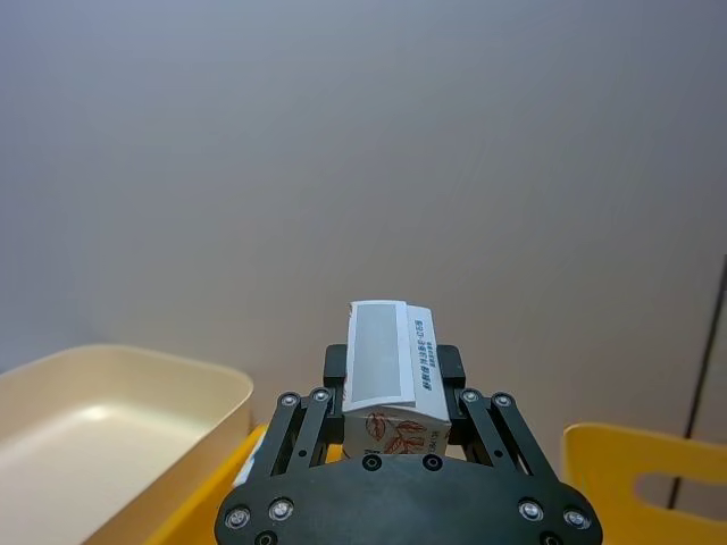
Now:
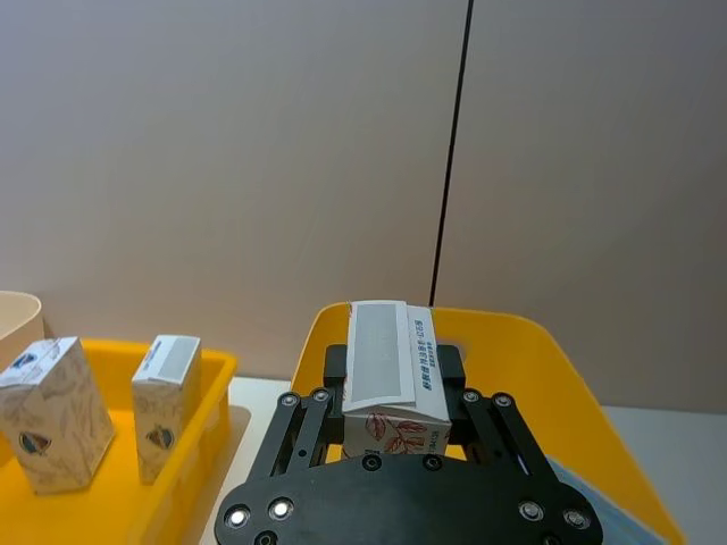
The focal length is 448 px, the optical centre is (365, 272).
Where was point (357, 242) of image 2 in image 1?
[592, 355]
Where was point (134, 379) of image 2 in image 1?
hidden
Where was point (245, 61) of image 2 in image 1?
[488, 163]
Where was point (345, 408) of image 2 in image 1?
moved
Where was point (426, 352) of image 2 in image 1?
moved
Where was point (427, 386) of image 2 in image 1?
moved
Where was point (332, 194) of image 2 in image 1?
[568, 300]
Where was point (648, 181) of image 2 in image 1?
out of view
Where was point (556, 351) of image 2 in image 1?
out of view
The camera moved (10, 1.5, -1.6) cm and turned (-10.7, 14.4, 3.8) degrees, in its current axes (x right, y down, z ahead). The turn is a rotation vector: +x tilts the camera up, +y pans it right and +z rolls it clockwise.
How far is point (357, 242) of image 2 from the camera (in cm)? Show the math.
Same point in image 1: (592, 355)
Lens distortion: small
Corrected for the turn = (592, 355) rotated by (10.7, -14.4, -3.8) degrees = (464, 256)
Parallax in x = 464 - 357 = 107 px
Pixels from centre = 464 - 365 = 99 px
Depth = (focal length × move right - pixels from centre × move ahead) / parallax = (448 × 10 - 99 × (-1.6)) / 107 = (4480 - (-158.4)) / 107 = 4638.4 / 107 = 43.3 cm
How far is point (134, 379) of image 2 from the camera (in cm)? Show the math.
Same point in image 1: hidden, so can't triangulate
Depth ≈ 30.7 cm
